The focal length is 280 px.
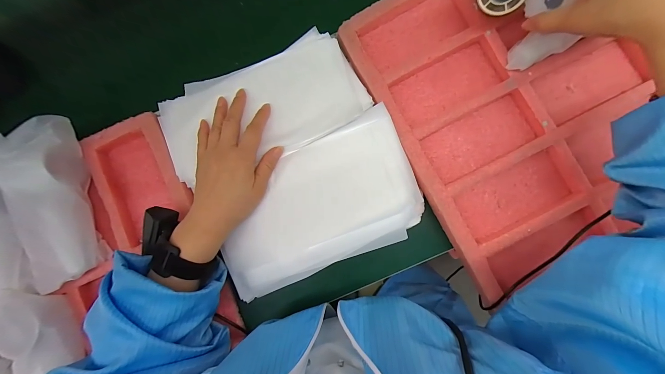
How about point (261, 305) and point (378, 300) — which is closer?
point (378, 300)

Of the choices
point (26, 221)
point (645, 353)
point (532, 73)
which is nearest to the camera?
point (645, 353)

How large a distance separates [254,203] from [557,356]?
31.2cm

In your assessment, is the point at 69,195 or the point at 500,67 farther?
the point at 500,67

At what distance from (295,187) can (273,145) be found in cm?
5.7

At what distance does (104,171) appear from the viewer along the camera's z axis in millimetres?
348

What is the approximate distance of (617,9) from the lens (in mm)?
228

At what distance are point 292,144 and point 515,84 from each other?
28.7 centimetres

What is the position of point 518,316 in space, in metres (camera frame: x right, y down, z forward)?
(0.192, 0.134, 0.288)

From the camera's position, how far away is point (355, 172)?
34.8cm

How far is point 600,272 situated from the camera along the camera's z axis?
203 millimetres

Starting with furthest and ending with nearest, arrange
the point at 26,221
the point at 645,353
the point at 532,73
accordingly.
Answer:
the point at 532,73 > the point at 26,221 > the point at 645,353

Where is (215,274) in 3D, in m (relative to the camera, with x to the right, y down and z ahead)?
(-0.139, 0.104, 0.332)

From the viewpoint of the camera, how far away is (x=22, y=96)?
0.373 metres

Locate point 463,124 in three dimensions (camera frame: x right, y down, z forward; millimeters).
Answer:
(171, -81, 364)

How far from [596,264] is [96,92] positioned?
719 millimetres

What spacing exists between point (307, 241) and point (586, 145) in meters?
0.360

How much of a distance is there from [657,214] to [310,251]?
12.66 inches

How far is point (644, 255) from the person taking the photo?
0.200 m

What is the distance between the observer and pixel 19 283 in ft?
1.022

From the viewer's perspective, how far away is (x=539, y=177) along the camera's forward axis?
0.354 meters

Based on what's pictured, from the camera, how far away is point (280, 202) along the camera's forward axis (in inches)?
13.35

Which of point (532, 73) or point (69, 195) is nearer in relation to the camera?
point (69, 195)
